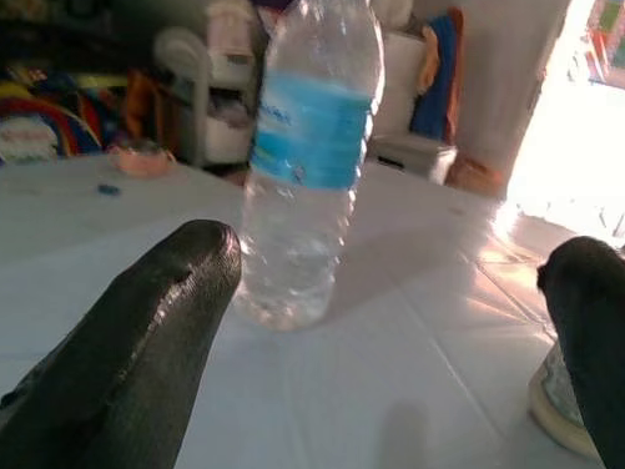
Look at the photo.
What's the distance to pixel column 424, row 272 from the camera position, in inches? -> 17.1 in.
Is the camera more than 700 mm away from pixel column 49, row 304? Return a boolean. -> False
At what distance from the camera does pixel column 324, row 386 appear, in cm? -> 26.5 cm.
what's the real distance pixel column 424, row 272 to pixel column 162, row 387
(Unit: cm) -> 38.4 cm.
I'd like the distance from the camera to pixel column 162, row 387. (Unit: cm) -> 7.0 cm.
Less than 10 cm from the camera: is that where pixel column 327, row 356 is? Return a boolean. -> False
